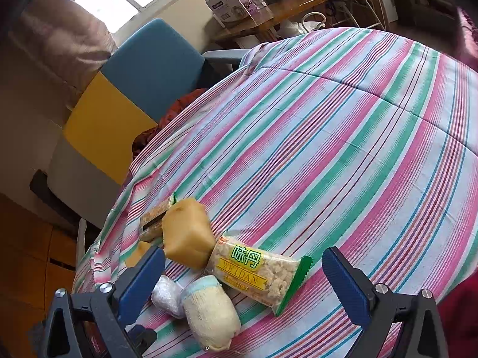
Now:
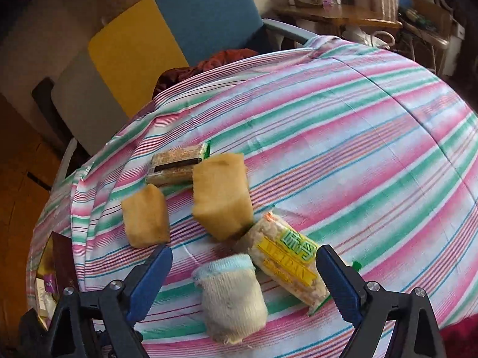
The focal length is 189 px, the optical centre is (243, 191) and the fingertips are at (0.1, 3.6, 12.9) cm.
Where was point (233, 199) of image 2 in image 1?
[187, 235]
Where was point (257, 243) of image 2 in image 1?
[216, 264]
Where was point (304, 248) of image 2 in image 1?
[250, 258]
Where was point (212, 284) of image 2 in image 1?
[188, 304]
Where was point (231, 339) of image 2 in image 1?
[211, 346]
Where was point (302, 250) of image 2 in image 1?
[249, 260]
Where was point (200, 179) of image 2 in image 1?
[166, 227]
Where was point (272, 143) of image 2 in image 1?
[220, 176]
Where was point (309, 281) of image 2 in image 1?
[262, 285]
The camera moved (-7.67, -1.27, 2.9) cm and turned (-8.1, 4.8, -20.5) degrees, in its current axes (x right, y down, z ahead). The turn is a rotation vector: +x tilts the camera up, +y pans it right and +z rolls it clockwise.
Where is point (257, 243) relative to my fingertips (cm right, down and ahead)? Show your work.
In image 1: (216, 264)
Lens distortion: small
Without the rotation = (216, 264) rotated by (8.1, -4.8, 20.5) degrees = (182, 220)
Disparity in x = 182 - 257 = -75 px
Pixels from centre = 182 - 243 = -61 px
Depth = (focal length * move right - pixels from centre * move ahead) / disparity = (189 * (-7.67) - (-61) * 2.9) / (-75) = (-1449.63 - (-176.9)) / (-75) = -1272.73 / (-75) = 17.0 cm
Right of the camera ~ 1.3 cm
Down from the camera ~ 4.8 cm
Offset = (right, down, depth) - fingertips = (1.3, 4.8, 17.0) - (0.1, 3.6, 12.9) = (1.2, 1.2, 4.1) cm
Between the fingers? no
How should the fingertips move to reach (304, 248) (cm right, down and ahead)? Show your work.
In image 1: (250, 258)
Lens distortion: small
Without the rotation = (250, 258) rotated by (8.1, -4.8, 20.5) degrees = (216, 225)
Disparity in x = 216 - 304 = -88 px
Pixels from centre = 216 - 243 = -27 px
Depth = (focal length * move right - pixels from centre * move ahead) / disparity = (189 * (-7.67) - (-27) * 2.9) / (-88) = (-1449.63 - (-78.3)) / (-88) = -1371.33 / (-88) = 15.6 cm
Right of the camera ~ 5.4 cm
Down from the camera ~ 5.1 cm
Offset = (right, down, depth) - fingertips = (5.4, 5.1, 15.6) - (0.1, 3.6, 12.9) = (5.3, 1.5, 2.7) cm
Between the fingers? no
